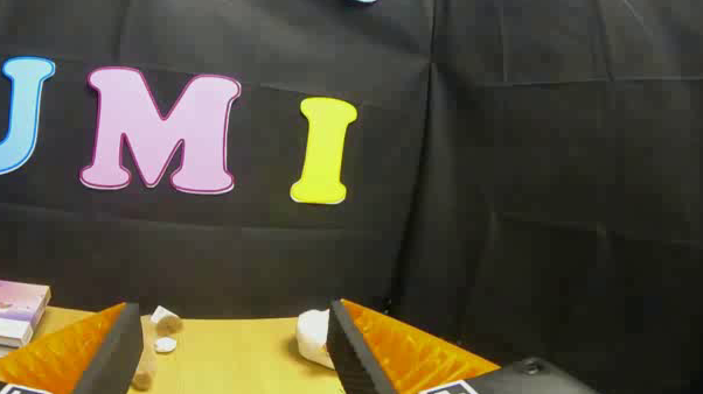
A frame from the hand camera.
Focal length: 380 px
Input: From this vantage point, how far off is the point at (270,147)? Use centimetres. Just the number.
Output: 91.0
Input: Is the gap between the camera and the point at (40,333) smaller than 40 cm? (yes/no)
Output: No
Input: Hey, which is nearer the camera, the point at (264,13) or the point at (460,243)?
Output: point at (264,13)
